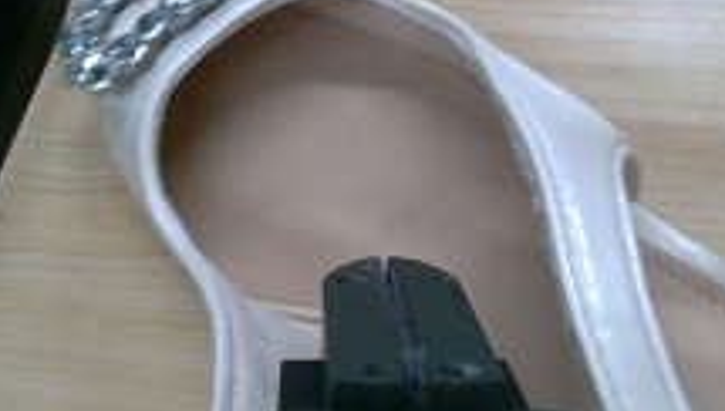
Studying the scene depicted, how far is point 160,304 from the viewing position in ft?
0.571

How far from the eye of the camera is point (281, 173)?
0.585ft

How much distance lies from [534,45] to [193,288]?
0.335 ft

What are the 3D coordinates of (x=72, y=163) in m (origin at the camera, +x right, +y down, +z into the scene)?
(-0.080, -0.011, 0.200)

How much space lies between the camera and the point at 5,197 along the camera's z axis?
200 mm

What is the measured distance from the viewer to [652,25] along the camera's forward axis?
182 mm

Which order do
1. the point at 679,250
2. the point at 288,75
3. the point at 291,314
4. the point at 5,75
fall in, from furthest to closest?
the point at 5,75 > the point at 288,75 > the point at 291,314 > the point at 679,250

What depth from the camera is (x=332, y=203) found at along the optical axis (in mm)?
173

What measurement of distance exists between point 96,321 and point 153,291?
16mm

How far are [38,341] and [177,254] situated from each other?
46 millimetres

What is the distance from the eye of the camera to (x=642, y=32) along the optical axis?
18.2 centimetres

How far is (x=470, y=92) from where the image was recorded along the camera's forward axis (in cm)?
17.2

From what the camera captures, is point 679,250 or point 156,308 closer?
point 679,250

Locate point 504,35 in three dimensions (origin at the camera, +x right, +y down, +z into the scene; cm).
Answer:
(3.5, -4.2, 19.0)

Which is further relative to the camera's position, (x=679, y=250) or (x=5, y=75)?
(x=5, y=75)

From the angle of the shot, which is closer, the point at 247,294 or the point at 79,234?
the point at 247,294

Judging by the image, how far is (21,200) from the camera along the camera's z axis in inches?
7.78

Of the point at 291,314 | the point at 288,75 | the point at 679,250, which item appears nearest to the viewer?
the point at 679,250

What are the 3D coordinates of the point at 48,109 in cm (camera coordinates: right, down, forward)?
(-9.1, -2.8, 21.1)

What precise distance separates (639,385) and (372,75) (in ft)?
0.353

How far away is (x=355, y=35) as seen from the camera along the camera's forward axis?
0.599 ft
